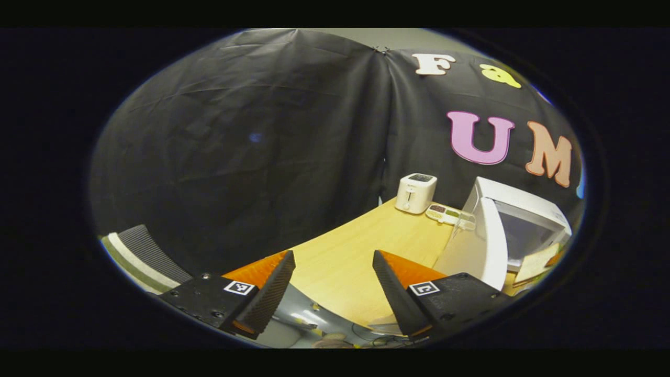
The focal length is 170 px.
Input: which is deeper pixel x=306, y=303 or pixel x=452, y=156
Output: pixel x=452, y=156
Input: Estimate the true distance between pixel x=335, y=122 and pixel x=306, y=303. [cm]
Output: 64.5 centimetres
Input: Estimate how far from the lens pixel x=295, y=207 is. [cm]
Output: 62.0 centimetres
